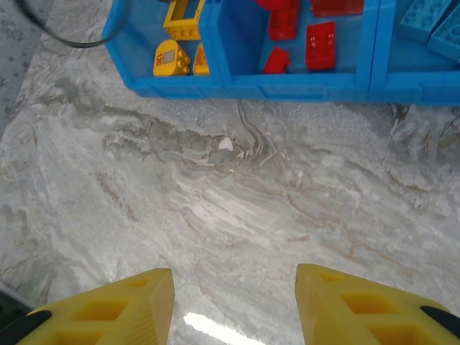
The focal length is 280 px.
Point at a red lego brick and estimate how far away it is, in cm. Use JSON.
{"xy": [320, 57], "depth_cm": 31.2}
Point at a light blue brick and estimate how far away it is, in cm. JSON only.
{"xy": [417, 24], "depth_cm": 28.3}
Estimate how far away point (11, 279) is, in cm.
46.6
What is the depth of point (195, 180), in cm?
37.0
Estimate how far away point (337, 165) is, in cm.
30.3
